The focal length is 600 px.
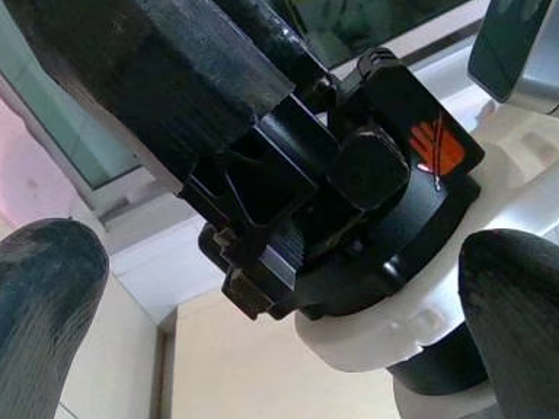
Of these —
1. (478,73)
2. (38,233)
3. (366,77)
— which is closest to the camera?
(38,233)

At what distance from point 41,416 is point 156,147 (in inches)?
1.80

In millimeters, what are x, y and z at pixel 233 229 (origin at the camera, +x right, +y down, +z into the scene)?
(-8, 4, 105)

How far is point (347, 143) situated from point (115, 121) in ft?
0.143

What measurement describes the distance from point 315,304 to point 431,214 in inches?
1.29

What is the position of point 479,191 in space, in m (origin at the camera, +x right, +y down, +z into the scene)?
(0.040, -0.004, 0.121)

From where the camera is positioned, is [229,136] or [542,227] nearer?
[229,136]

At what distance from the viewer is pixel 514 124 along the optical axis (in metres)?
0.127

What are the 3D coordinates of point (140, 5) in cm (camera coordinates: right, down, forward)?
(-2.3, -3.4, 9.4)

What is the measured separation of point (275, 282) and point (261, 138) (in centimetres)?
2.6

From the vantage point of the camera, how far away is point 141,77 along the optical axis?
9.6cm

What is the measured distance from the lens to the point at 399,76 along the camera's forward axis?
0.110 meters

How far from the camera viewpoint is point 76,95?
102 mm

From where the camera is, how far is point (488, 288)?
0.096 m

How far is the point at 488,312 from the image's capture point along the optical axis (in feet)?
0.313

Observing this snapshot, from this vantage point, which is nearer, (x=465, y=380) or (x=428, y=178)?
(x=428, y=178)

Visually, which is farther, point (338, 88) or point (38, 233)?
point (338, 88)

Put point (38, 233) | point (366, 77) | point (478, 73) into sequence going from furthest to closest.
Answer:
point (478, 73) > point (366, 77) > point (38, 233)

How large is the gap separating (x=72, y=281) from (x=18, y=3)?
50 millimetres

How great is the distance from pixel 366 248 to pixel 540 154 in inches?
1.63

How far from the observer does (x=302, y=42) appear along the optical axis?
0.138 m

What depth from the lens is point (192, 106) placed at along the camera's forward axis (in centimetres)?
9.7

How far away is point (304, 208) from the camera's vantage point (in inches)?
4.46
